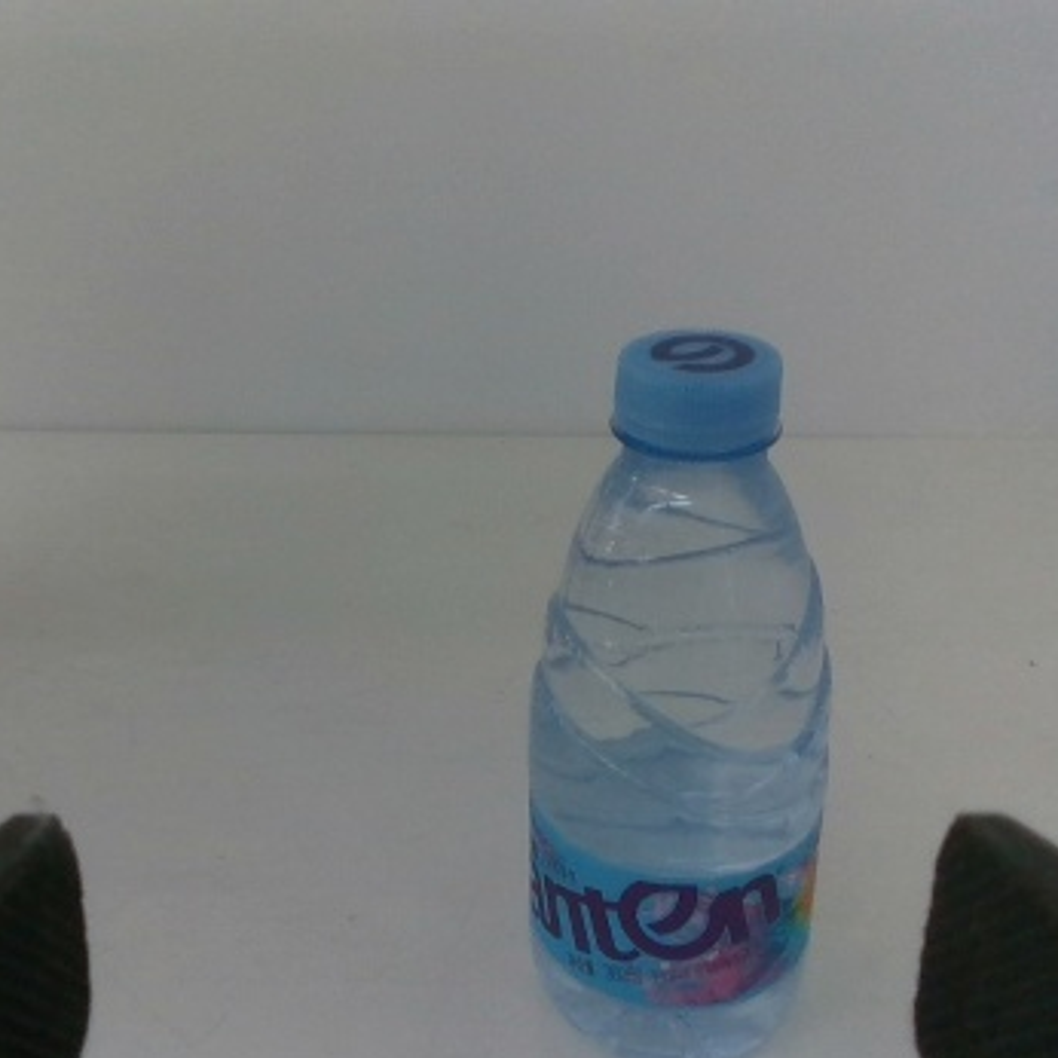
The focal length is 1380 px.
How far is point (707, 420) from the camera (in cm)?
24.7
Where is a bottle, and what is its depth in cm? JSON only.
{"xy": [680, 674], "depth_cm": 26.2}
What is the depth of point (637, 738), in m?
0.269
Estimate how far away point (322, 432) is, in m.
0.653
